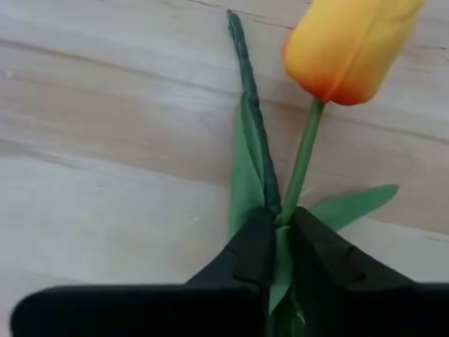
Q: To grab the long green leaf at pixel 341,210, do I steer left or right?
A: right
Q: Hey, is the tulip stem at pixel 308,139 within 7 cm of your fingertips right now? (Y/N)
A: Y
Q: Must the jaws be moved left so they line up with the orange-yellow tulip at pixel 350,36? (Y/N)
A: N
